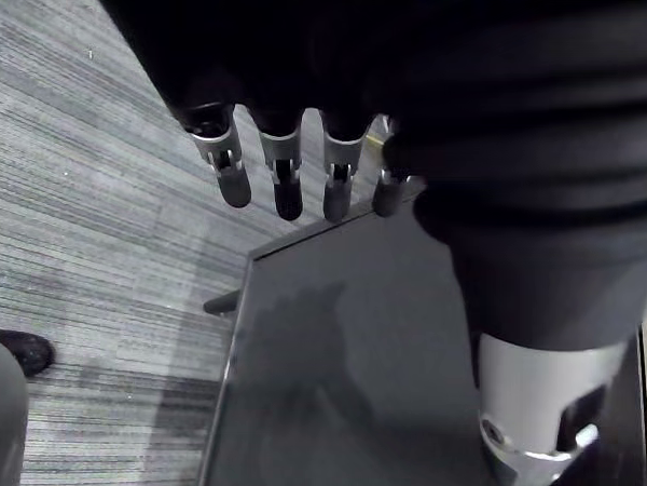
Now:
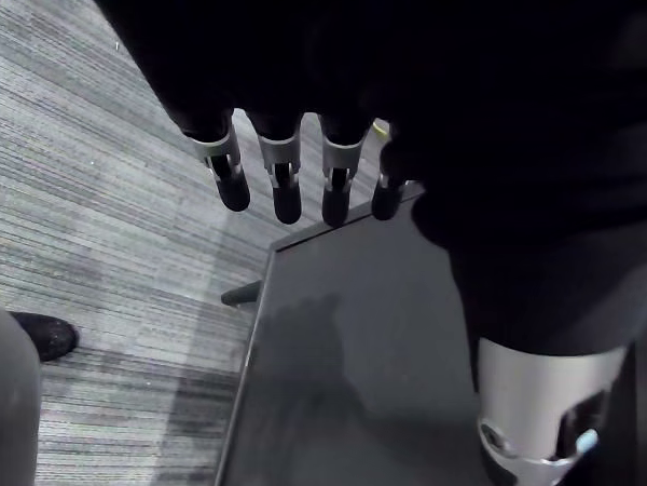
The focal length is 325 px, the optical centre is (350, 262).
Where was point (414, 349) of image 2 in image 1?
[389, 355]
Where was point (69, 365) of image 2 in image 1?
[45, 382]
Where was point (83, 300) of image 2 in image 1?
[59, 314]
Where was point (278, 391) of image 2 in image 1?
[259, 401]
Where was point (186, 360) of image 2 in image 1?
[168, 371]
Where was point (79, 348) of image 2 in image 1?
[55, 364]
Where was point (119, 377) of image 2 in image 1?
[98, 392]
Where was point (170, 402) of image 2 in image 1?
[153, 415]
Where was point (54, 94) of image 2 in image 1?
[25, 104]
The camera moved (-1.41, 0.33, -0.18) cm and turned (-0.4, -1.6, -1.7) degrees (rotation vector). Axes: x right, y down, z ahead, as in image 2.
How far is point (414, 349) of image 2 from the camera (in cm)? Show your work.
Match in image 1: (389, 355)
Lens distortion: small
With the camera's turn undone = (389, 355) rotated by (0.4, 1.6, 1.7) degrees = (395, 354)
Disparity in x = 395 - 414 = -19 px
Pixels from centre = 395 - 350 = 45 px
Depth = (focal length * move right - pixels from centre * move ahead) / disparity = (325 * (-1.41) - 45 * (-0.18)) / (-19) = (-458.25 - (-8.1)) / (-19) = -450.15 / (-19) = 23.7 cm
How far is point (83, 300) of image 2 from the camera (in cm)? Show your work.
Match in image 1: (59, 314)
Lens distortion: small
With the camera's turn undone = (59, 314) rotated by (0.4, 1.6, 1.7) degrees = (74, 302)
Disparity in x = 74 - 83 = -9 px, too small to triangulate
Depth by eye ~ 50.0 cm
